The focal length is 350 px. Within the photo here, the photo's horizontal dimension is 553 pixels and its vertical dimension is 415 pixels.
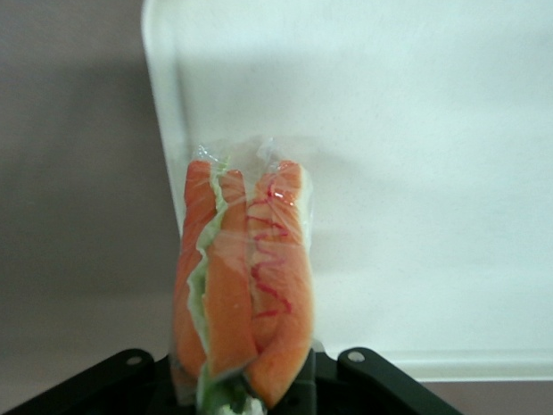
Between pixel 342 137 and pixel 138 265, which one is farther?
pixel 138 265

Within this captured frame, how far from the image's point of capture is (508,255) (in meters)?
0.216

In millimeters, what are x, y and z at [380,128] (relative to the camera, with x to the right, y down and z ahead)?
(55, -41, 183)

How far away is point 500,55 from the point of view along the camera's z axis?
0.167 meters

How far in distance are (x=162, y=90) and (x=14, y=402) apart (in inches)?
11.81

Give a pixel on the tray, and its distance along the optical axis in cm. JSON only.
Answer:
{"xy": [419, 125], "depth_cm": 18.2}

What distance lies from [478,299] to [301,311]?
18.5 centimetres

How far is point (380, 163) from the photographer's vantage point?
191mm

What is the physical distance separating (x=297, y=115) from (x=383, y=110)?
0.044 m

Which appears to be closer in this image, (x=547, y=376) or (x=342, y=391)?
(x=342, y=391)

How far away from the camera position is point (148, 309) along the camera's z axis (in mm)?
244

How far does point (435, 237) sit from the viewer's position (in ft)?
0.692

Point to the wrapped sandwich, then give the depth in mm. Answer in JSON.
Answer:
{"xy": [245, 295], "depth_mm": 103}

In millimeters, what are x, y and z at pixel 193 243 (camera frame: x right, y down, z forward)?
(-28, 12, 118)

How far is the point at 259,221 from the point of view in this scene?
12.3 centimetres

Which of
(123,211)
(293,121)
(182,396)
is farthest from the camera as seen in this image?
(123,211)

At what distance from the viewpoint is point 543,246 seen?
213mm

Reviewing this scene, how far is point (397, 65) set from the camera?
16.9 cm

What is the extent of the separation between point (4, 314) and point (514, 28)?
14.10 inches
